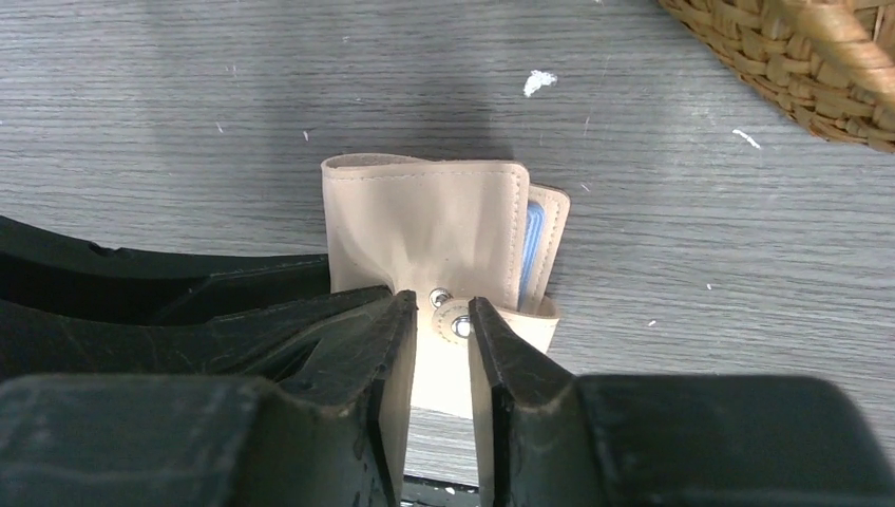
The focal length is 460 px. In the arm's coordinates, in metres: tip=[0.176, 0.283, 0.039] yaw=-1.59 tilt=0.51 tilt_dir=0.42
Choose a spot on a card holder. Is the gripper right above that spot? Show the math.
Card holder: at (426, 219)
Going straight down, the gripper lands at: (447, 293)
Offset right in the image ≈ -0.007 m
Offset up in the image ≈ 0.027 m
Image right, in the arm's axes = (cos(yaw), sin(yaw)) = (cos(-1.59), sin(-1.59)) = (-0.019, -1.000)
Image up, in the arm's axes = (-sin(yaw), cos(yaw)) = (1.000, -0.019)
Move = offset right × image right + offset up × image up = -0.007 × (-0.019, -1.000) + 0.027 × (1.000, -0.019) = (0.027, 0.006) m
Goal = tip + move = (0.176, 0.283) + (0.027, 0.006) = (0.203, 0.289) m
Length of the move = √(0.027² + 0.006²) = 0.028 m
Lined up (within 0.02 m)? 0.028 ≥ 0.02, so no
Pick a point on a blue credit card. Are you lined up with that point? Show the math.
Blue credit card: at (535, 210)
Going straight down, the gripper lands at: (447, 293)
Offset right in the image ≈ 0.026 m
Offset up in the image ≈ 0.028 m
Image right, in the arm's axes = (cos(yaw), sin(yaw)) = (cos(-1.59), sin(-1.59)) = (-0.019, -1.000)
Image up, in the arm's axes = (-sin(yaw), cos(yaw)) = (1.000, -0.019)
Move = offset right × image right + offset up × image up = 0.026 × (-0.019, -1.000) + 0.028 × (1.000, -0.019) = (0.028, -0.027) m
Goal = tip + move = (0.176, 0.283) + (0.028, -0.027) = (0.204, 0.256) m
Length of the move = √(0.028² + (-0.027)²) = 0.039 m
Lined up (within 0.02 m)? 0.039 ≥ 0.02, so no
